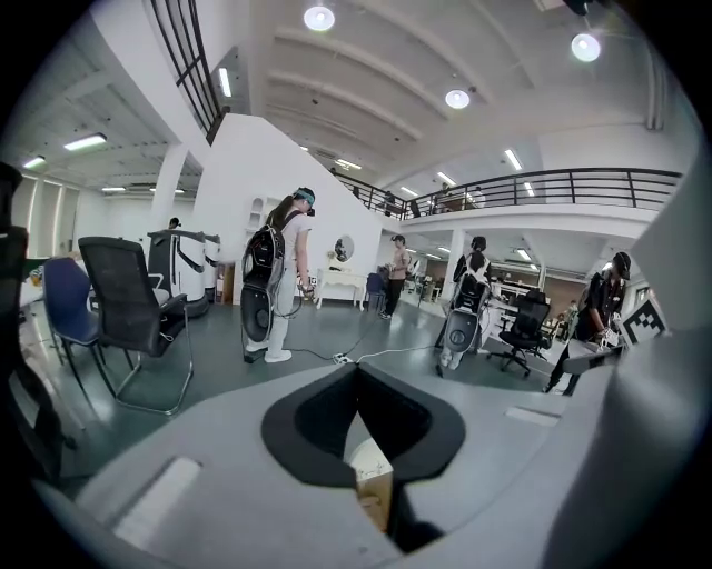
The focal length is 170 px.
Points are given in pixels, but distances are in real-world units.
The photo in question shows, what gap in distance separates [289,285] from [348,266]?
2.502 metres

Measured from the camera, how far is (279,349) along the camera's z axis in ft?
4.508

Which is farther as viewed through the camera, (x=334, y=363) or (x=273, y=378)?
(x=334, y=363)

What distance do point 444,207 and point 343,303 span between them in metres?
4.131

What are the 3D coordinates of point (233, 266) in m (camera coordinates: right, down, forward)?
(-1.922, -0.257, 2.332)

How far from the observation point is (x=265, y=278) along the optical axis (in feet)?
3.827

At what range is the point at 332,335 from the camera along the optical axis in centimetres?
214.2

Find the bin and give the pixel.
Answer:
(373, 480)

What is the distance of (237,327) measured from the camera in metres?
1.759

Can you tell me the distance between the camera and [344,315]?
305.5 centimetres

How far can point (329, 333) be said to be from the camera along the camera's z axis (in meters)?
2.170

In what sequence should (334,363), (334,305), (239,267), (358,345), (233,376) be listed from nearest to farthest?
(233,376)
(334,363)
(358,345)
(239,267)
(334,305)

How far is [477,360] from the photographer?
1901mm

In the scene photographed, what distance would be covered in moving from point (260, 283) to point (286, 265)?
0.237 metres

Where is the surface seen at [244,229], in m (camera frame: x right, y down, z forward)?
(-1.909, -0.919, 2.550)

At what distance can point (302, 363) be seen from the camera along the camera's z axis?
1.422 meters

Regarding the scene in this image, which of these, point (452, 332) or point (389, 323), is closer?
point (452, 332)

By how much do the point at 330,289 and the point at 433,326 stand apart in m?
2.333
